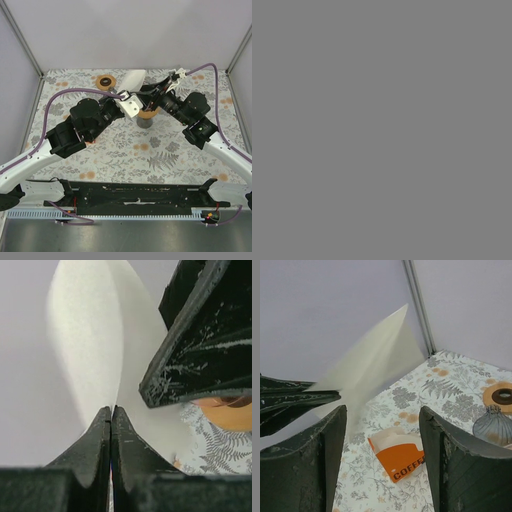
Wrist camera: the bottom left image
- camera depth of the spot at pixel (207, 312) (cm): 11.5
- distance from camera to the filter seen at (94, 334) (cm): 15.6
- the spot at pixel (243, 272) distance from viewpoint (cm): 10.3
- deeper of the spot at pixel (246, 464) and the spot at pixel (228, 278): spot at pixel (246, 464)
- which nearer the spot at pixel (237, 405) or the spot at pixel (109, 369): spot at pixel (109, 369)
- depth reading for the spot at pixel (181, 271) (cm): 16.7
